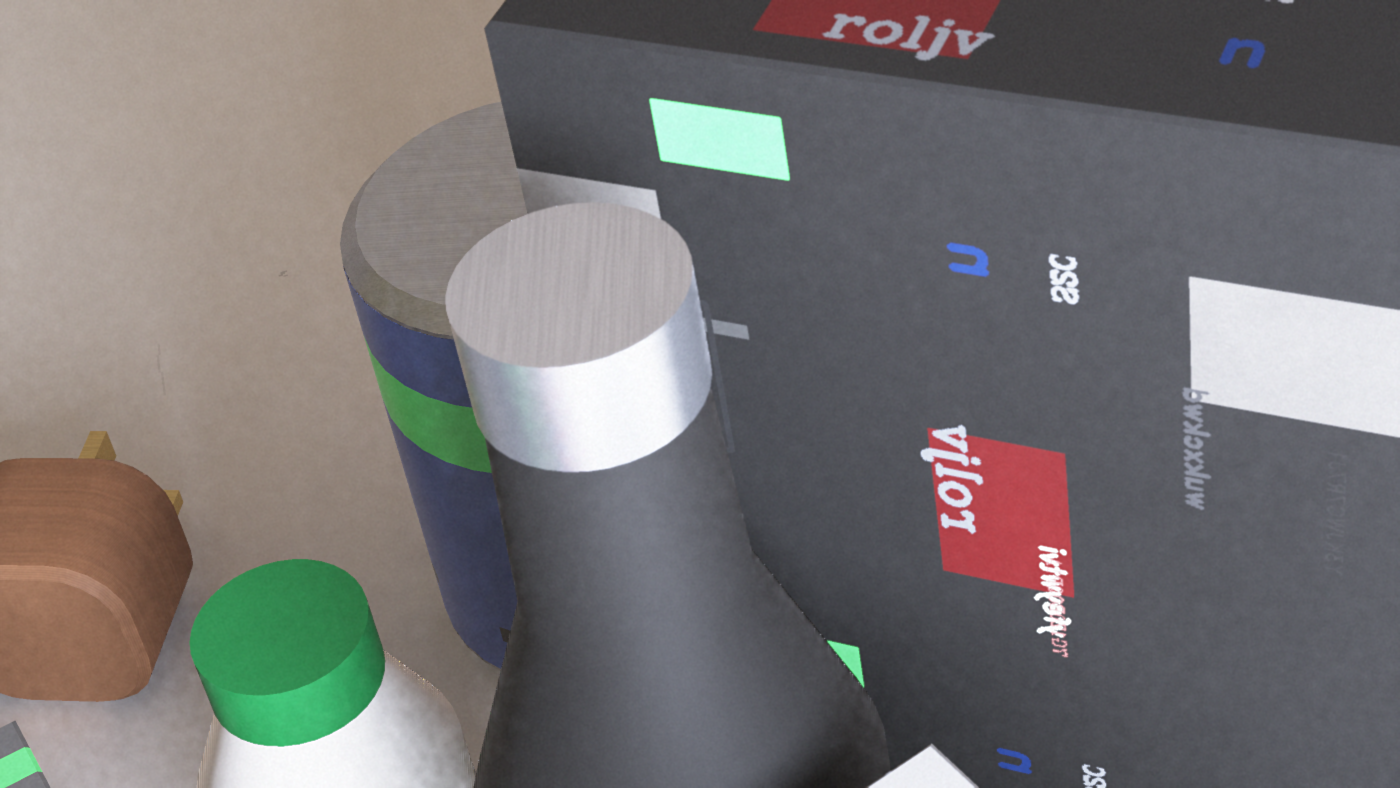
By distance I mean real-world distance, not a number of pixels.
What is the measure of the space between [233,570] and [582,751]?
0.287 m

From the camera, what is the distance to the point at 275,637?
1.451 feet

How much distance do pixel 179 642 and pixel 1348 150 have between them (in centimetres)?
37.1

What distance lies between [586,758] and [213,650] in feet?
0.359

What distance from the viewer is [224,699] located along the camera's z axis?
0.438m

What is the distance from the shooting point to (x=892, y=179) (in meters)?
0.335

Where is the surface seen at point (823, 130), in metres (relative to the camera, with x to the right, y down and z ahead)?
(0.015, -0.033, 0.334)

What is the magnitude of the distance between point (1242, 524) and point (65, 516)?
309 mm

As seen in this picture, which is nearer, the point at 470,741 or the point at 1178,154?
the point at 1178,154

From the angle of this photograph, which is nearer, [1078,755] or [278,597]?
[1078,755]

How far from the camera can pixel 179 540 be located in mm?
604

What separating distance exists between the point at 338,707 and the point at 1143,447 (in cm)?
15.4

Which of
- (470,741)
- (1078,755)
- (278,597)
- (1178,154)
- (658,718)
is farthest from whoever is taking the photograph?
(470,741)

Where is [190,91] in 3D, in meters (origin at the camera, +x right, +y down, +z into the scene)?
(-0.145, -0.086, 0.769)

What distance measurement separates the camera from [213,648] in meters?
0.442

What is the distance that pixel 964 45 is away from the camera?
327mm

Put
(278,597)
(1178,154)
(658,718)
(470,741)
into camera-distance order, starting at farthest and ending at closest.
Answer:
(470,741) > (278,597) > (658,718) > (1178,154)

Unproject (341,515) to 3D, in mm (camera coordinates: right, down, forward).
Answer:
(-84, 29, 634)

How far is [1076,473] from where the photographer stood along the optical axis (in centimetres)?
35.8

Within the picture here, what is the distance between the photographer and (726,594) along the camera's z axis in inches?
13.65

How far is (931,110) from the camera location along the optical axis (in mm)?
325

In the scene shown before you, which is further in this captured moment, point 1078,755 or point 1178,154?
point 1078,755

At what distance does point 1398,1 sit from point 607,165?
0.102m
